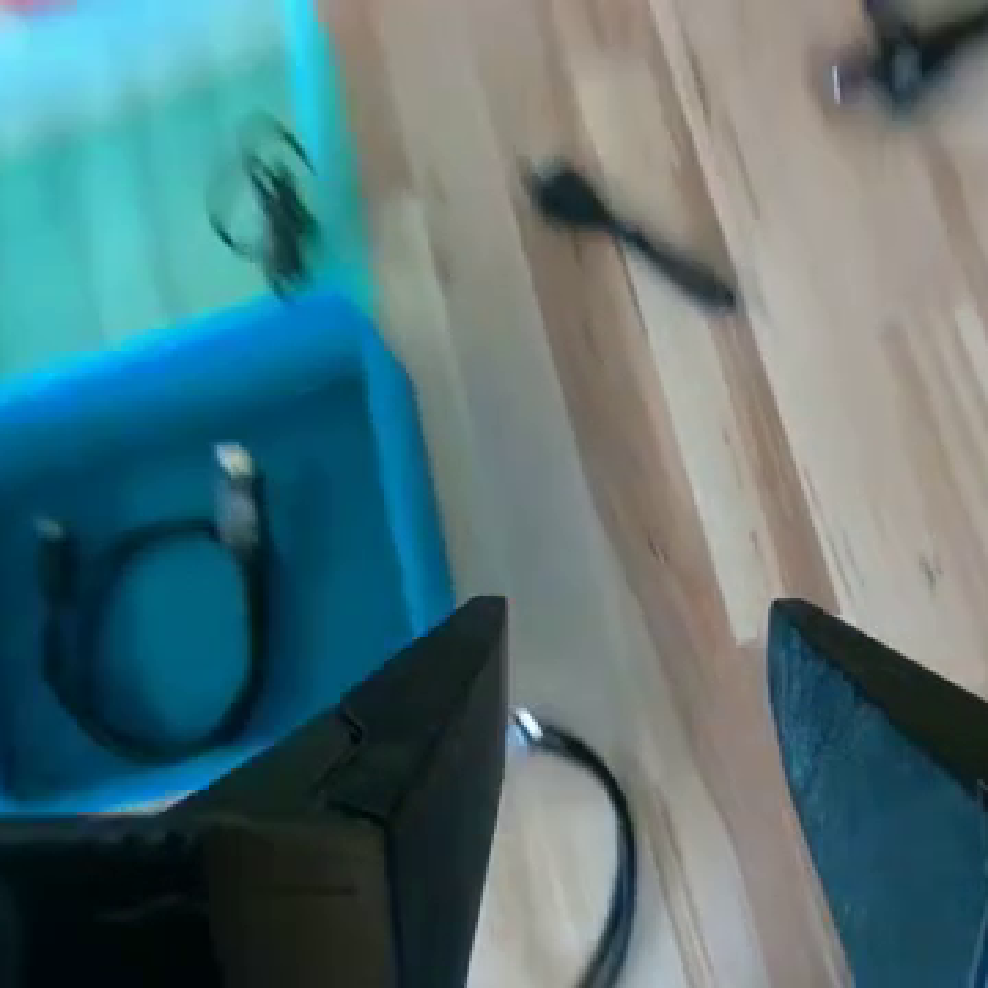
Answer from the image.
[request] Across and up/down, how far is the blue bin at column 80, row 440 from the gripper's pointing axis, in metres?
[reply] 0.252 to the left, 0.065 down
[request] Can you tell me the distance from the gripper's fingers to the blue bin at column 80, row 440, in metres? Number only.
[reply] 0.416
